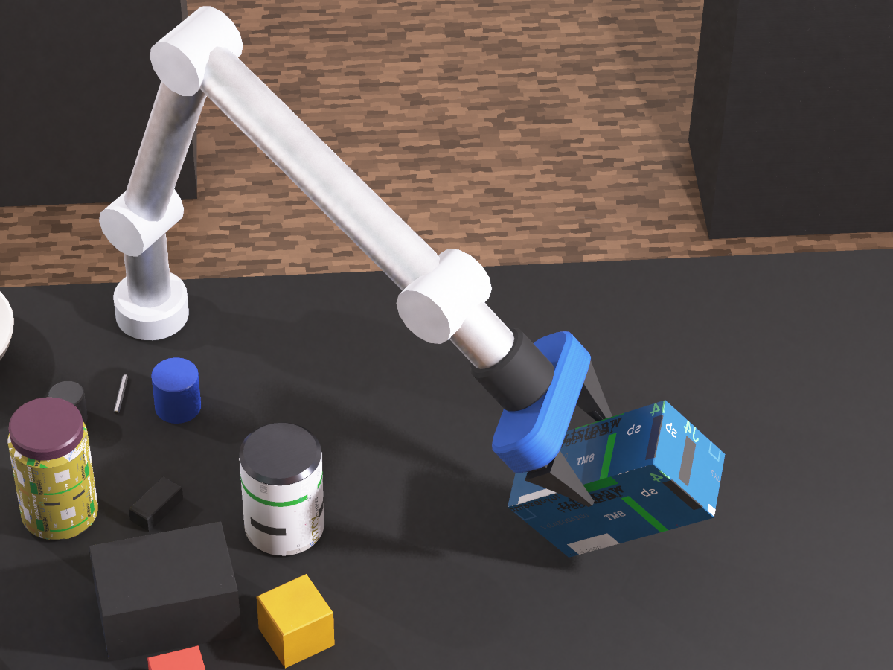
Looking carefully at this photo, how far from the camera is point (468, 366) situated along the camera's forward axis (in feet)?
7.954

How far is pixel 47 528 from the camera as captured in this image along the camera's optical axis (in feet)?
7.377

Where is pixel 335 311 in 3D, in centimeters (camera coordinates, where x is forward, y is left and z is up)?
(247.4, 11.1, 2.4)

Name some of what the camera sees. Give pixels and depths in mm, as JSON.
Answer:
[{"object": "box", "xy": [626, 481], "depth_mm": 2109}]

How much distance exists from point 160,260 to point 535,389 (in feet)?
1.574

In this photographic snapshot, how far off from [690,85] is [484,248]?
0.502 metres

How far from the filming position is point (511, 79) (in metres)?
3.934

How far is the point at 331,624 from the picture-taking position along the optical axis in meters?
2.165

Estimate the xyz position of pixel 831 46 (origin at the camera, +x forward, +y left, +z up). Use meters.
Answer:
(3.423, -0.537, 0.402)

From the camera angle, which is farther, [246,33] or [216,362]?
[246,33]

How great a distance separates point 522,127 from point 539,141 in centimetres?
4.0

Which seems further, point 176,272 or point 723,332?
point 176,272

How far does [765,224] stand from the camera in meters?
3.668

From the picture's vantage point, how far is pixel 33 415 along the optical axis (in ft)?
7.223

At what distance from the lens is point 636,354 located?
2438 millimetres

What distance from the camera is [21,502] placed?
2.243 meters

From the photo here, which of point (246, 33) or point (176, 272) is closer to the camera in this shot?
point (176, 272)

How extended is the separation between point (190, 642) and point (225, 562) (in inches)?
3.18
